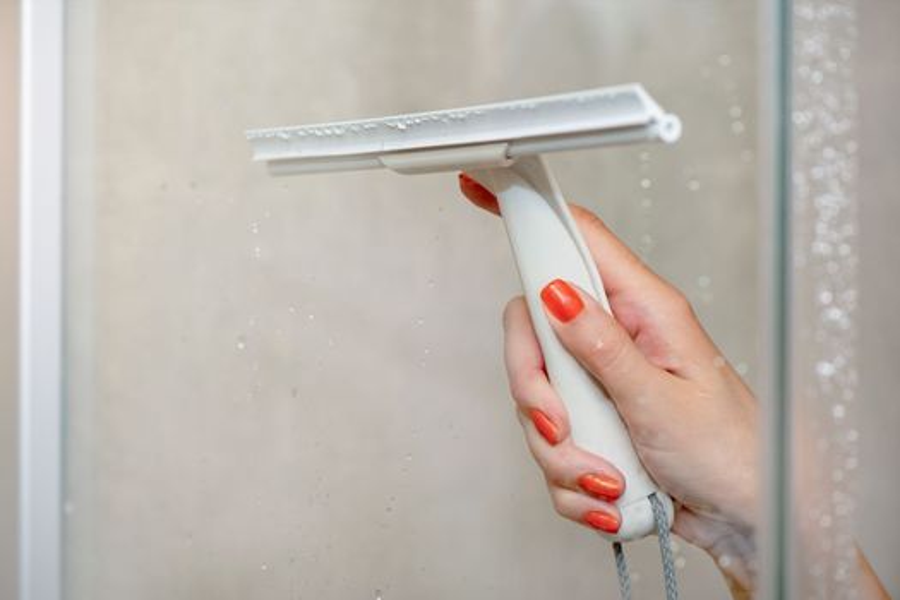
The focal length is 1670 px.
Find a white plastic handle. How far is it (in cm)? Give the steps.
Location: (568, 376)
Endpoints: (516, 163), (640, 537)
Size in the image = √((640 − 516)² + (537 − 163)²) = 394 px
True size ≈ 15.6 cm
Distance from the camera = focal length × true size / size in the image = 1670 × 15.6 / 394 = 66.1 cm
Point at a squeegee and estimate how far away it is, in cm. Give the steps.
Location: (525, 218)
Endpoints: (439, 112), (672, 516)
Size in the image = √((672 − 439)² + (516 − 112)²) = 466 px
True size ≈ 18.4 cm
Distance from the camera = focal length × true size / size in the image = 1670 × 18.4 / 466 = 65.9 cm
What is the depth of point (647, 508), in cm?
65.9
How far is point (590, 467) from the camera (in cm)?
66.2
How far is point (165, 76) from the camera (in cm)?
82.8
